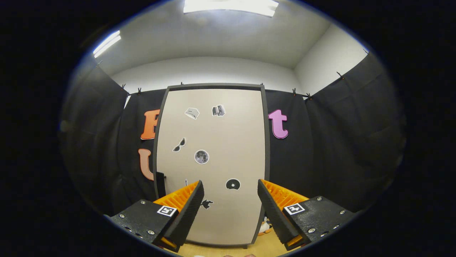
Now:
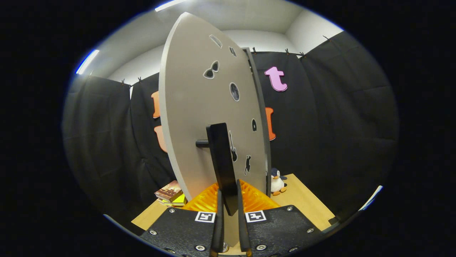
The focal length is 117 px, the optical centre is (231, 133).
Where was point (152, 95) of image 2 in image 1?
[146, 113]
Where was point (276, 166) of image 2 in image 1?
hidden
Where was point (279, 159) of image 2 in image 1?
hidden
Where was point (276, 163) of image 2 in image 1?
hidden
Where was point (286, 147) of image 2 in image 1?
hidden
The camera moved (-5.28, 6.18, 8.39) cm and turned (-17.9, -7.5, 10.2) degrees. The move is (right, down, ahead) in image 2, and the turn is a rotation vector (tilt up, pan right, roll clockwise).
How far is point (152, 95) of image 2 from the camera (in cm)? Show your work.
Same point in image 1: (146, 113)
Lens distortion: too large to triangulate
Depth ≈ 79.6 cm
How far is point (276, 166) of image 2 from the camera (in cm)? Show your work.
Same point in image 1: hidden, so can't triangulate
Depth ≈ 80.6 cm
